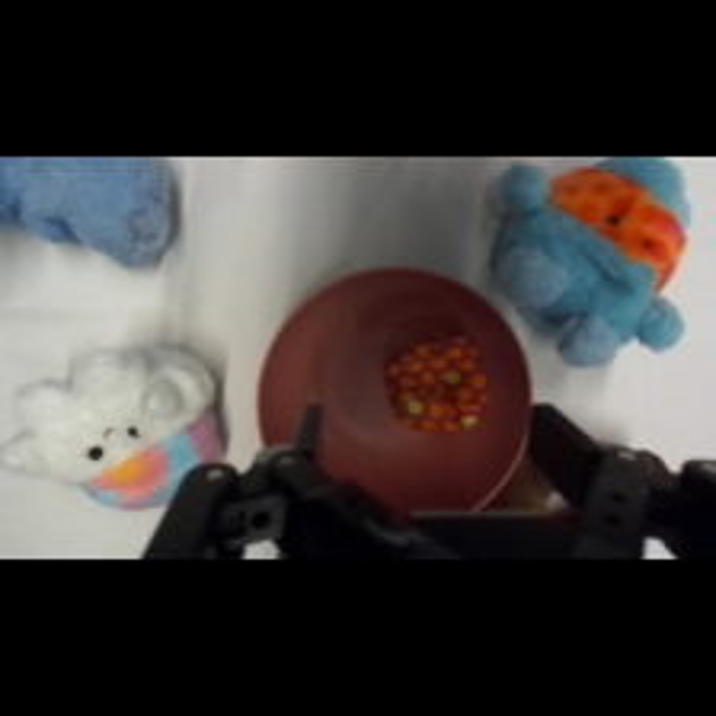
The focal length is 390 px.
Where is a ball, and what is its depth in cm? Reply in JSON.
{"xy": [439, 385], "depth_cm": 29.2}
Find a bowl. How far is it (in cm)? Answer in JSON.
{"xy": [321, 359], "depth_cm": 28.9}
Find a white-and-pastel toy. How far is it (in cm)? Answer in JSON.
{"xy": [113, 423], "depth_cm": 25.0}
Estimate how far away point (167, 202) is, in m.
0.254
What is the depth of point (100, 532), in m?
0.312
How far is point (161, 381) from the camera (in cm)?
24.5
